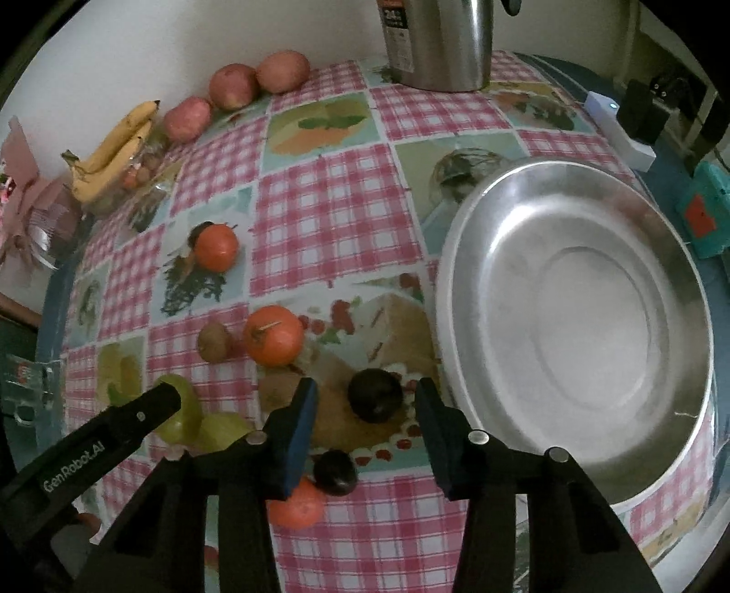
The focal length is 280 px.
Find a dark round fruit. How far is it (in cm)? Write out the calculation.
Position in the image: (376, 396)
Edges: (346, 396), (404, 396)
Apparent size = 404 - 346 = 58 px
Physical size ≈ 2.9 cm
Distance from the camera = focal length × physical size / apparent size = 280 × 2.9 / 58 = 14.0 cm
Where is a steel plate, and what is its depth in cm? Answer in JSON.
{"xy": [456, 283], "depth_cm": 13.4}
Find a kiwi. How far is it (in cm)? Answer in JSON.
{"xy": [213, 341], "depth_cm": 16.1}
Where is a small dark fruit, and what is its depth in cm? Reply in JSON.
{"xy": [335, 472], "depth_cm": 12.6}
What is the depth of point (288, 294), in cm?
18.3
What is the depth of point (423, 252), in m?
0.17
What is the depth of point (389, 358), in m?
0.16
